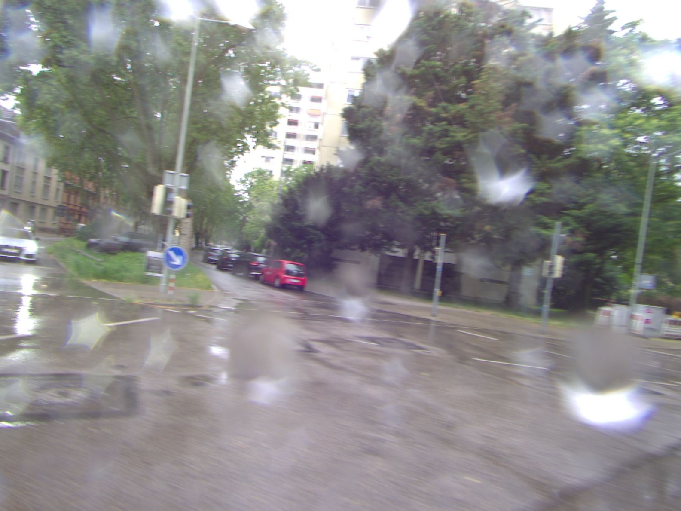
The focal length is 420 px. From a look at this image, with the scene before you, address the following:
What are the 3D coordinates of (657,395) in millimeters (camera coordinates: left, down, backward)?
(-5865, 2494, -8065)

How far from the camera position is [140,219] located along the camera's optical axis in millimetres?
10624

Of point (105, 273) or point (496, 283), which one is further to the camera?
point (496, 283)

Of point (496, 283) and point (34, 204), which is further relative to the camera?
point (34, 204)

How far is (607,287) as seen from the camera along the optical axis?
3630 centimetres

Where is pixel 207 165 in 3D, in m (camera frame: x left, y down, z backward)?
(11.93, -7.74, -37.63)

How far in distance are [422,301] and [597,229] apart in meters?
9.51

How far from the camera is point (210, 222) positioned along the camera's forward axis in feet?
37.0

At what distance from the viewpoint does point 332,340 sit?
8766 mm

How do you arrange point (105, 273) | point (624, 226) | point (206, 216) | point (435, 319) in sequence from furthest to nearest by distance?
point (624, 226) → point (435, 319) → point (105, 273) → point (206, 216)

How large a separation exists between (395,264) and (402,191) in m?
16.7

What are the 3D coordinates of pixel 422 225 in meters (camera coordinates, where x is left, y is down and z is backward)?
(-4.44, -1.53, -23.18)

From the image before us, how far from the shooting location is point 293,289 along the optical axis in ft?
76.5

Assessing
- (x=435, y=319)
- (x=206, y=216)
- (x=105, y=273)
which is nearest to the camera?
(x=206, y=216)

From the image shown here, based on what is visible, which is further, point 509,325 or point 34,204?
point 34,204

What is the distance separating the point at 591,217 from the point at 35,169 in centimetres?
7031

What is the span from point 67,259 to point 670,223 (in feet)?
93.4

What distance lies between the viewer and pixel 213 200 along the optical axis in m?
11.2

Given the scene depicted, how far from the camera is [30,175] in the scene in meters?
59.2

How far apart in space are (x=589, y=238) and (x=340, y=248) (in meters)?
15.4

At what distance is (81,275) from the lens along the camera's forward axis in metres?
13.9

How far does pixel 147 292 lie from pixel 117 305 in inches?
29.3

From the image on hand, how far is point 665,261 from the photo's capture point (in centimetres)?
2247
